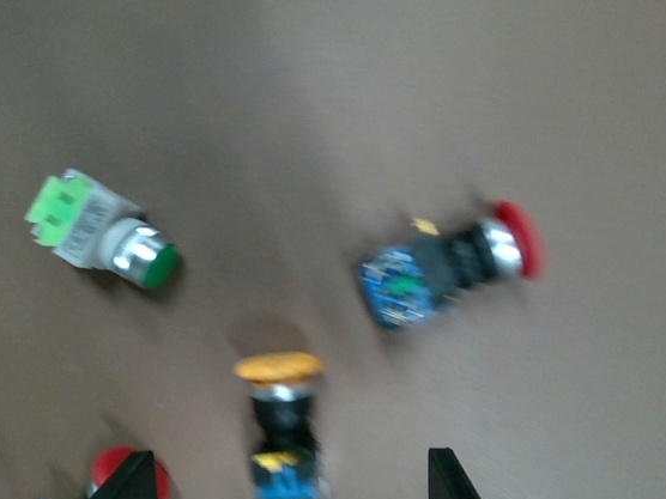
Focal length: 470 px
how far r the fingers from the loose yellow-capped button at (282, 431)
~0.038 m
